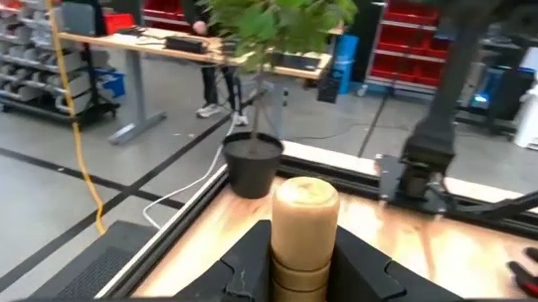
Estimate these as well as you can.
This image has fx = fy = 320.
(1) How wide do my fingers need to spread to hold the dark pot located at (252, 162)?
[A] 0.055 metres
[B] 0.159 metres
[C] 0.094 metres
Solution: [C] 0.094 metres
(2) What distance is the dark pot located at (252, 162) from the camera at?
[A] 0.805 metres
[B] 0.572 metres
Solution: [B] 0.572 metres
